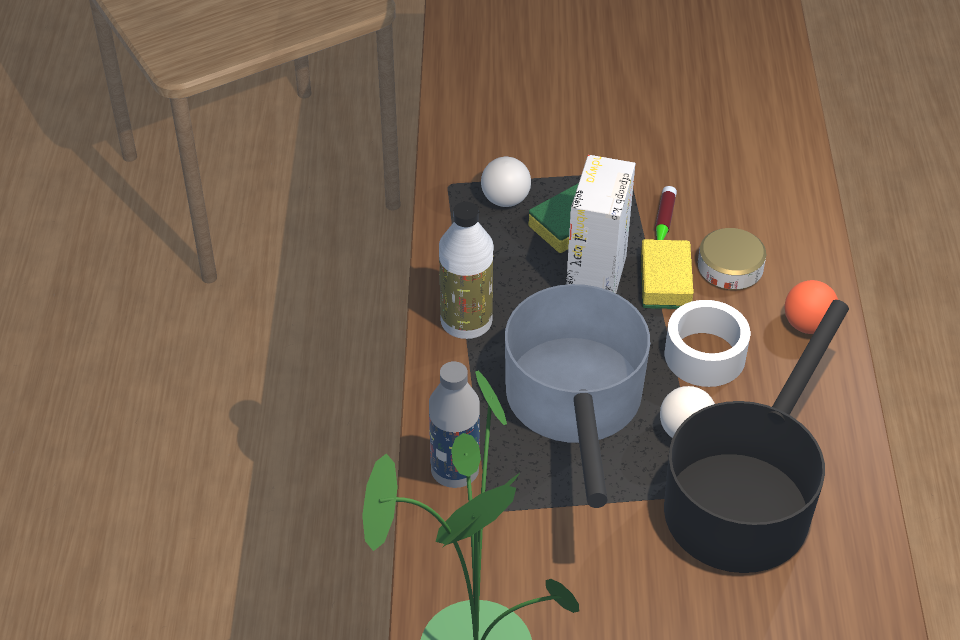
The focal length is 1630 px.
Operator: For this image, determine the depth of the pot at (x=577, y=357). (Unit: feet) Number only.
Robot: 6.6
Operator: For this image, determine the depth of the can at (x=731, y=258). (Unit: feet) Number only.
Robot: 6.8
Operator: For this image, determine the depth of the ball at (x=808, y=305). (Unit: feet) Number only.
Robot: 6.5
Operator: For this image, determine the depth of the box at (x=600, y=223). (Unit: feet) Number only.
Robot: 6.4
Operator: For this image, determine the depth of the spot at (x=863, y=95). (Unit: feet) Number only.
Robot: 10.9
